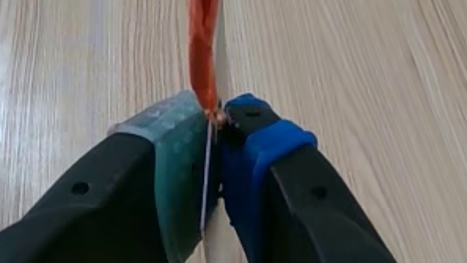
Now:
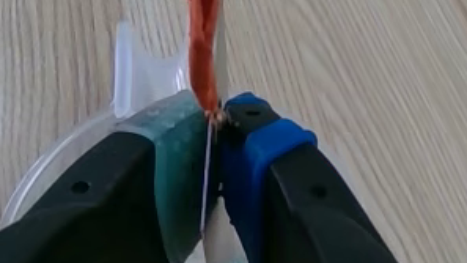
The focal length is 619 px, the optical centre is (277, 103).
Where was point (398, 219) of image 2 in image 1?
out of view
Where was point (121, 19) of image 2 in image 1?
hidden
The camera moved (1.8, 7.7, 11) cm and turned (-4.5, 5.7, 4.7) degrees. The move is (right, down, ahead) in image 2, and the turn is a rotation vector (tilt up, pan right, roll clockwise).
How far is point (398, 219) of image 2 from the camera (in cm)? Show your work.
Same point in image 1: out of view, so can't triangulate
Depth ≈ 25.8 cm
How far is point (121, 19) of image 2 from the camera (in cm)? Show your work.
Same point in image 1: hidden, so can't triangulate
Depth ≈ 30.6 cm
